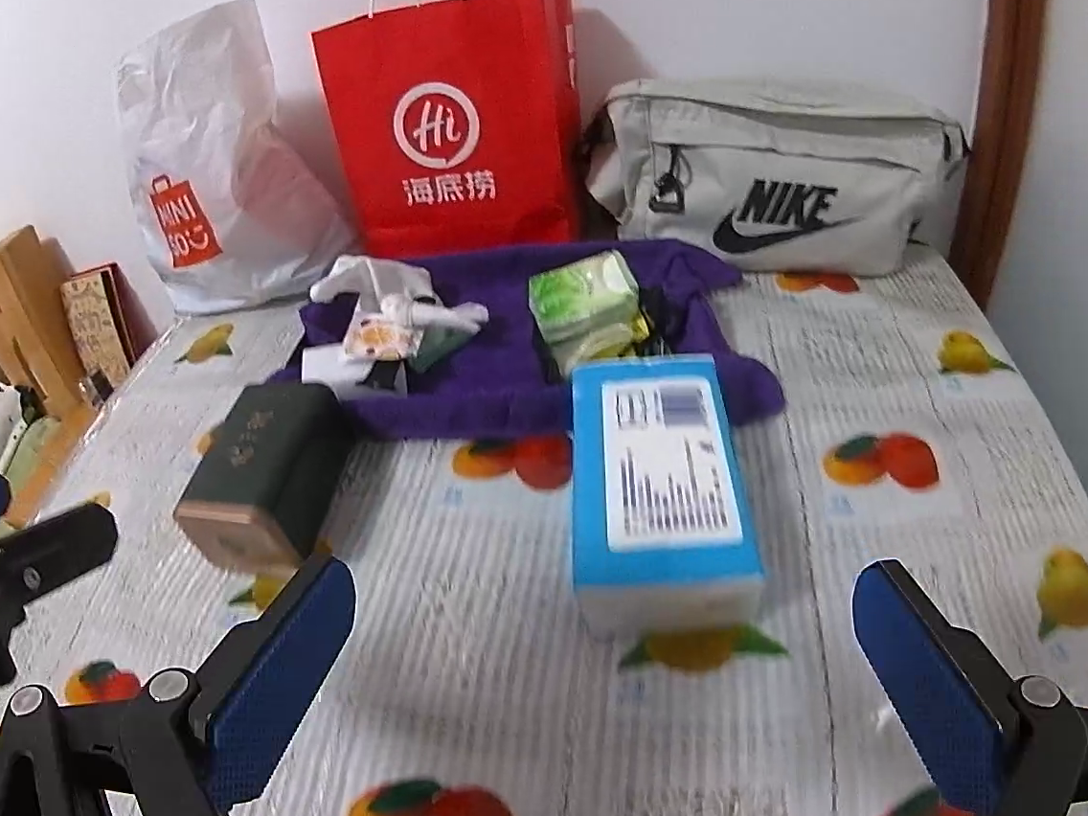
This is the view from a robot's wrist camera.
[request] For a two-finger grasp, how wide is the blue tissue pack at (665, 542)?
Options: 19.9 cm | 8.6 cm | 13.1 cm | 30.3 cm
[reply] 8.6 cm
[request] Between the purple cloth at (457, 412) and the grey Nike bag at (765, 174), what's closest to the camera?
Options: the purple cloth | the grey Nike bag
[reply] the purple cloth
